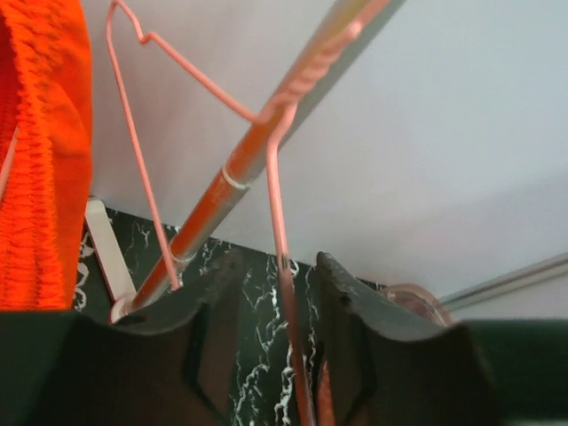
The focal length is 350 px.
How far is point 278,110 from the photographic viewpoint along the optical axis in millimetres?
146

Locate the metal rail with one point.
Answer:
(257, 151)

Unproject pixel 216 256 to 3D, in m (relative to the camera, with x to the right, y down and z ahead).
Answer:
(-0.121, 0.069, 0.605)

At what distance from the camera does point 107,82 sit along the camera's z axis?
354 millimetres

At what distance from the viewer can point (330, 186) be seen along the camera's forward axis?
491 millimetres

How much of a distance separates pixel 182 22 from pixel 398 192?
347mm

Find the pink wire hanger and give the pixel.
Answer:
[273, 204]

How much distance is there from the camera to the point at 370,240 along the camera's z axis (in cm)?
61.5

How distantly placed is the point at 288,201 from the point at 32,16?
0.40m

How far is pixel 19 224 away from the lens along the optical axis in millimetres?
150

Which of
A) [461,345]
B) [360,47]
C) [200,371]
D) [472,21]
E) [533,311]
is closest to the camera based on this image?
[461,345]

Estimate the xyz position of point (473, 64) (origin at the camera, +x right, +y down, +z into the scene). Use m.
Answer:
(0.180, -0.146, 0.328)

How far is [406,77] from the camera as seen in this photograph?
1.123ft

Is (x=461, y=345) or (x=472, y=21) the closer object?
(x=461, y=345)

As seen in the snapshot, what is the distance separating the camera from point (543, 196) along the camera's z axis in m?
0.49

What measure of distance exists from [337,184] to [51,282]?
0.39 metres

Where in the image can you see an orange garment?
(44, 133)

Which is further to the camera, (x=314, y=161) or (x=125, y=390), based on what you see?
(x=314, y=161)

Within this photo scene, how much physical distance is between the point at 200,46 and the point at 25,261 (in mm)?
246

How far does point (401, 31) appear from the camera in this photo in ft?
0.99
